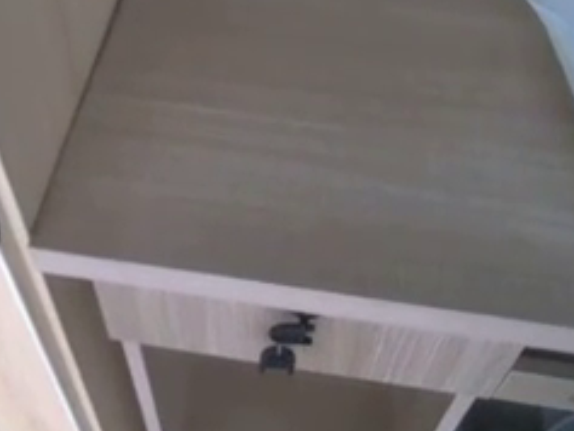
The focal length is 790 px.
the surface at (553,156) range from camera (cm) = 55
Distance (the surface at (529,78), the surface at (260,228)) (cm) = 23
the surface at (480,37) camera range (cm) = 61
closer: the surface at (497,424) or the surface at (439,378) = surface at (439,378)
